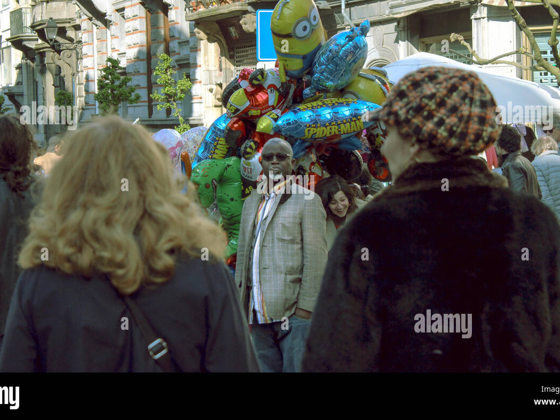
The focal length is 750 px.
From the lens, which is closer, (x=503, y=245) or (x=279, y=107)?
(x=503, y=245)

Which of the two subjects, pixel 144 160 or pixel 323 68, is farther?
pixel 323 68

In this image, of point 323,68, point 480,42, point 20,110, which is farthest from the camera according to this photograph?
point 20,110

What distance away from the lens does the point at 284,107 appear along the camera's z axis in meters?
5.99

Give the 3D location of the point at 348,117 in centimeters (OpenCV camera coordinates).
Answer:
(50, -68, 549)

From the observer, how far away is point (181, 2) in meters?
24.5

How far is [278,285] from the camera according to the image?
181 inches

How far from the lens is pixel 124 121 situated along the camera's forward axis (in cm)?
223

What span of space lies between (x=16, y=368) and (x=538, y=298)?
4.79 ft

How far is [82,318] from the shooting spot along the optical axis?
203 cm

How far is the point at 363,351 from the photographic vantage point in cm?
207

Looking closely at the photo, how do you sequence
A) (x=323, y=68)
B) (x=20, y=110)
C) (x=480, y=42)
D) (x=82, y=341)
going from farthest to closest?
(x=20, y=110), (x=480, y=42), (x=323, y=68), (x=82, y=341)

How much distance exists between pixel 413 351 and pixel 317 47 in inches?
163

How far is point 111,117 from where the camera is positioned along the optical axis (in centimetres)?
225

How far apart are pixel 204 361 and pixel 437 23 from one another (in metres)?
14.9

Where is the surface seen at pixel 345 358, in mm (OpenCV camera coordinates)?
(182, 414, 2085)

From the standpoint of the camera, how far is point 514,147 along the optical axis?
7.97 meters

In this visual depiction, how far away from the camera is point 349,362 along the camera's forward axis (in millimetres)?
2079

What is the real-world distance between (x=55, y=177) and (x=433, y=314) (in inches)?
45.1

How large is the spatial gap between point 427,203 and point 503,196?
23 centimetres

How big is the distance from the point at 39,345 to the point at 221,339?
508 mm

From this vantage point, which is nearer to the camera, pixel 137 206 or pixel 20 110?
pixel 137 206

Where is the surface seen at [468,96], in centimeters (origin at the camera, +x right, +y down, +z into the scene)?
(55, -33, 218)
